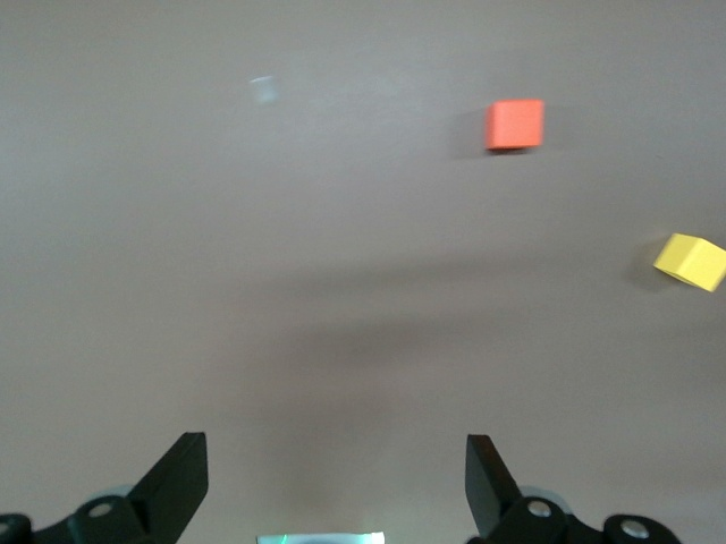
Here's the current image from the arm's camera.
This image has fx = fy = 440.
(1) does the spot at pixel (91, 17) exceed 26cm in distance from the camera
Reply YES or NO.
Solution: YES
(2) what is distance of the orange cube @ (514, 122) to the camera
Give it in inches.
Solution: 19.0
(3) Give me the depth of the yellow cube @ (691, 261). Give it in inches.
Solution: 20.5
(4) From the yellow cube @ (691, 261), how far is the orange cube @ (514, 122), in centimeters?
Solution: 27.4
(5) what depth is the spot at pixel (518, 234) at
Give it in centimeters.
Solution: 55.6
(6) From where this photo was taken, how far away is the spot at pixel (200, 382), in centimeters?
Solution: 61.4
